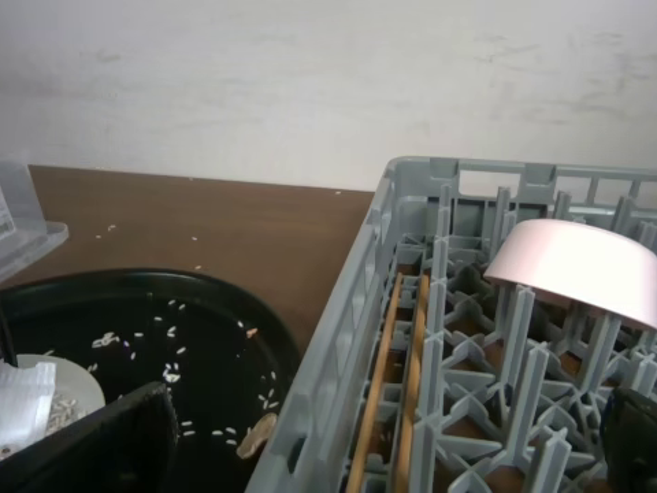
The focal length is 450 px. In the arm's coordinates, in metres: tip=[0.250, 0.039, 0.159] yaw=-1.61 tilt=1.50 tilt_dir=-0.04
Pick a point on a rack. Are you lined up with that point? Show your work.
Rack: pixel (345, 358)
Spot straight below the gripper: below the image
Offset right in the image ≈ -0.021 m
Offset up in the image ≈ 0.124 m
Image right, in the arm's axes = (cos(yaw), sin(yaw)) = (cos(-1.61), sin(-1.61)) = (-0.039, -0.999)
Image up, in the arm's axes = (-sin(yaw), cos(yaw)) = (0.999, -0.039)
Move = offset right · image right + offset up · image up = -0.021 · (-0.039, -0.999) + 0.124 · (0.999, -0.039) = (0.125, 0.016) m
Target = tip + move = (0.250, 0.039) + (0.125, 0.016) = (0.375, 0.055) m
Distance to move = √(0.125² + 0.016²) = 0.126 m
Lined up (within 0.02 m)? 0.126 ≥ 0.02, so no
